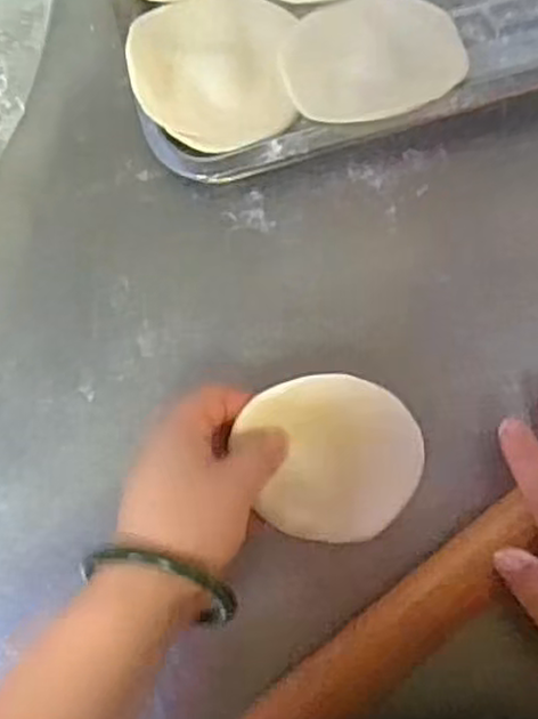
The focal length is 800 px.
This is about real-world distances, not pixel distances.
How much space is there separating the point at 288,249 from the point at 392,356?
8.2cm

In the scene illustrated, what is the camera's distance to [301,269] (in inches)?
17.59

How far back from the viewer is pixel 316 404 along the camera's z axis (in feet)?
1.301

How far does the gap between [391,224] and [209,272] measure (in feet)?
0.337

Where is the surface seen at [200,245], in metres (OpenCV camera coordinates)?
(-0.039, -0.063, 0.450)

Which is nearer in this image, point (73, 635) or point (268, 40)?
point (73, 635)

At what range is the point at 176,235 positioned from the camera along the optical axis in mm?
451

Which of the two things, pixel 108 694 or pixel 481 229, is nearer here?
pixel 108 694

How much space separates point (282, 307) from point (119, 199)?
11.2cm

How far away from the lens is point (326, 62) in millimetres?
438

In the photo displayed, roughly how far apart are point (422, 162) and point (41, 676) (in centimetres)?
32.2

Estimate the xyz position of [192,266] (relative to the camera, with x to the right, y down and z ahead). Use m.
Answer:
(-0.043, -0.051, 0.448)

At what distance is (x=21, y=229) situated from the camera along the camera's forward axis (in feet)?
1.506

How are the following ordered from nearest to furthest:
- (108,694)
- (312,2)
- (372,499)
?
(108,694), (372,499), (312,2)

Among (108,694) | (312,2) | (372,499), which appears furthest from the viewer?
(312,2)

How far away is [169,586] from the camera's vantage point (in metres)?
0.316

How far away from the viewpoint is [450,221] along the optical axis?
443mm

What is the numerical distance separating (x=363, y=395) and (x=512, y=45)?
207mm

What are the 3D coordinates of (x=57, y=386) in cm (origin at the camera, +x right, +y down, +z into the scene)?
(-11.7, 1.5, 44.0)

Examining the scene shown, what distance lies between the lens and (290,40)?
1.451ft

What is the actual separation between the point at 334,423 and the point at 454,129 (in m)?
0.180

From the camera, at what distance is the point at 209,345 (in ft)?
1.449
